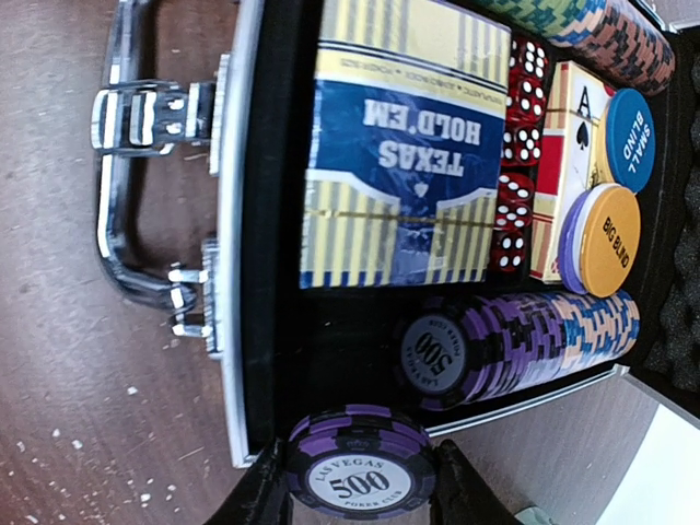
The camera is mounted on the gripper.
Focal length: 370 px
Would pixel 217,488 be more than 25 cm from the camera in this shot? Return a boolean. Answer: False
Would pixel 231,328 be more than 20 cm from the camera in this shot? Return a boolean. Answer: False
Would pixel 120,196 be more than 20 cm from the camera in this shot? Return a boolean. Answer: False
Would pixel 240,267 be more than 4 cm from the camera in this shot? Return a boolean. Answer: True
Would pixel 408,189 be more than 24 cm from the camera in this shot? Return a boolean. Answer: False
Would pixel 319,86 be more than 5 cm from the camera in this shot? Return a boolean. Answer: True
